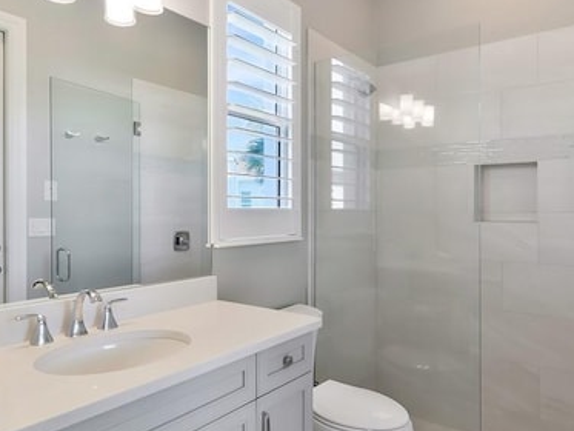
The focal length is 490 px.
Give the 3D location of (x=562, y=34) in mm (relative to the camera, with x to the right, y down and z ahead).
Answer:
(1366, -895, 2406)

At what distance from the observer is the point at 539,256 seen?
2446 mm

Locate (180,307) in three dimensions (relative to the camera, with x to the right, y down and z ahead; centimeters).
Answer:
(-41, 35, 186)

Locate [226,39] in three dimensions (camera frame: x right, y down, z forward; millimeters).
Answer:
(-246, -724, 2019)

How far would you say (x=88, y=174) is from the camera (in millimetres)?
1600

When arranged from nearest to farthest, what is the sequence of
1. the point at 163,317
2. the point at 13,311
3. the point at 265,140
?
the point at 13,311 < the point at 163,317 < the point at 265,140

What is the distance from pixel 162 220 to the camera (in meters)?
1.84

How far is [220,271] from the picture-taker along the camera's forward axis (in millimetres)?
2058

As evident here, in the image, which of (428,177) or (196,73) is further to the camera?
(428,177)

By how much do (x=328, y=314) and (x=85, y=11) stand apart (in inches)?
69.7

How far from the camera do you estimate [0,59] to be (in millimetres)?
1396

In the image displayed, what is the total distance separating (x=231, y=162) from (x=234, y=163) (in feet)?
0.06

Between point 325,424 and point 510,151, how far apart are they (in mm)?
1652

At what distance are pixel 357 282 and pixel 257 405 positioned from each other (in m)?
1.34

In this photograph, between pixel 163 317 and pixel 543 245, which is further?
pixel 543 245

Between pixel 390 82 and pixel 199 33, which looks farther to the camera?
pixel 390 82

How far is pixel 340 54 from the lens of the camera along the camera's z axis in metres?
2.72

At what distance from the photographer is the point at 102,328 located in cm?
157

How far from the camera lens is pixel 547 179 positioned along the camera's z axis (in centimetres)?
242

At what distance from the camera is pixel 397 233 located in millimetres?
2635

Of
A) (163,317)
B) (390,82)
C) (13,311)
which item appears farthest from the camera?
(390,82)

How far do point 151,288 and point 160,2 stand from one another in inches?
40.7

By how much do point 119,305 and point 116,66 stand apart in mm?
818
